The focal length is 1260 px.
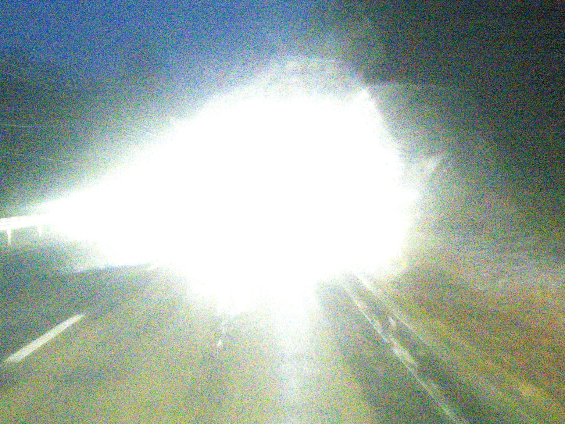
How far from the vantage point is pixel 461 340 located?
471 inches

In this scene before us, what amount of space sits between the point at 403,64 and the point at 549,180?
17.8m

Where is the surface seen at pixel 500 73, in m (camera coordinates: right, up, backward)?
(6.17, 3.90, -35.76)

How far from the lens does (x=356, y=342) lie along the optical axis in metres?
13.1

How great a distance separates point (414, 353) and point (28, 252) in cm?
1858

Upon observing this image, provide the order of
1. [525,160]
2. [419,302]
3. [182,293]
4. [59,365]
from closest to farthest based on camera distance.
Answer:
1. [59,365]
2. [419,302]
3. [182,293]
4. [525,160]

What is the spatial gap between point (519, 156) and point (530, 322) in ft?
68.2

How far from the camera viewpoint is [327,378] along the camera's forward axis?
421 inches

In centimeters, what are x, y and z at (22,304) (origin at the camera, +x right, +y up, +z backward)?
(-335, -118, -1616)

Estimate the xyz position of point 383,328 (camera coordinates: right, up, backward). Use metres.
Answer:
(1.14, -1.32, -14.31)

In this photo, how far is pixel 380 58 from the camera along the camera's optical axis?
5319cm

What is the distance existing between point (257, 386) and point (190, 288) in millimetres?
9398

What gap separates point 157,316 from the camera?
592 inches

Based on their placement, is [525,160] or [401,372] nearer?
[401,372]

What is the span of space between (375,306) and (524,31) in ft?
65.6

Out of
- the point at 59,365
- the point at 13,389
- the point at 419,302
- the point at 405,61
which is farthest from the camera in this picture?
the point at 405,61

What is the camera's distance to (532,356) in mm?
10835

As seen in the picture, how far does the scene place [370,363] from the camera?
11.4 metres

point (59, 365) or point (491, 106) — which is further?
point (491, 106)

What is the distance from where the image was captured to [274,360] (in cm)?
1151

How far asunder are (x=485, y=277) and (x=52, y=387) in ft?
32.6

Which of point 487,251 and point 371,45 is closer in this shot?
point 487,251

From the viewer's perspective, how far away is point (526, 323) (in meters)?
13.2
